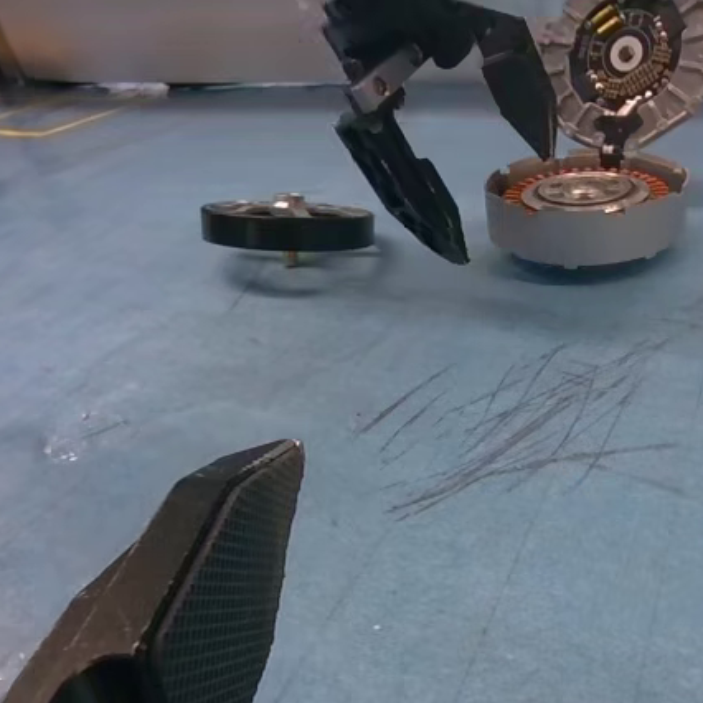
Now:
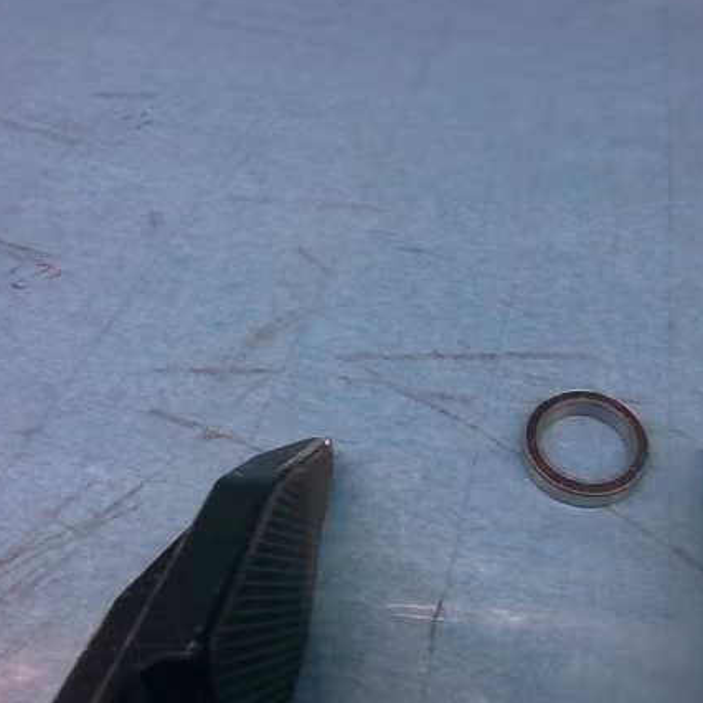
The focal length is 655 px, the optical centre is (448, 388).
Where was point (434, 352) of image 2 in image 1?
out of view
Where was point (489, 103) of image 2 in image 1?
out of view
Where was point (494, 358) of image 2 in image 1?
out of view
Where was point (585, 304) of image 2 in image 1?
out of view
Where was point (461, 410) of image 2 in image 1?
out of view
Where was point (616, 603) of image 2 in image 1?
out of view
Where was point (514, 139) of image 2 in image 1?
out of view
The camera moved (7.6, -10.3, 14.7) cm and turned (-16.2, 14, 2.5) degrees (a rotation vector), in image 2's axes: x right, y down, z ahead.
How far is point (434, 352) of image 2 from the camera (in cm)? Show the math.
In image 1: out of view, so can't triangulate
Depth by eye ≈ 12.7 cm
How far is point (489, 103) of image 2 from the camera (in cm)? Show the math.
In image 1: out of view, so can't triangulate
Depth by eye ≈ 18.6 cm
